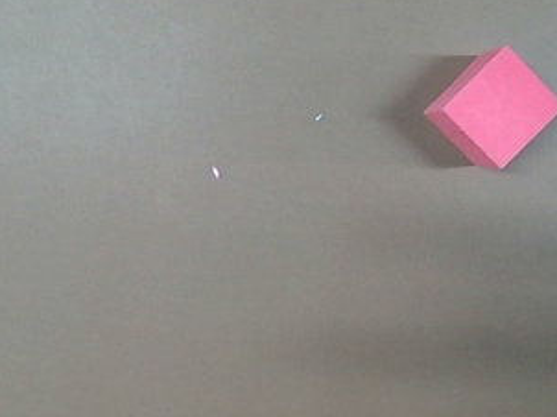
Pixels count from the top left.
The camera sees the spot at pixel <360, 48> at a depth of 22.1 inches.
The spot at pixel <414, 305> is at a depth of 22.9 inches.
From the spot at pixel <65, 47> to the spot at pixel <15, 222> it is 5.6 inches.
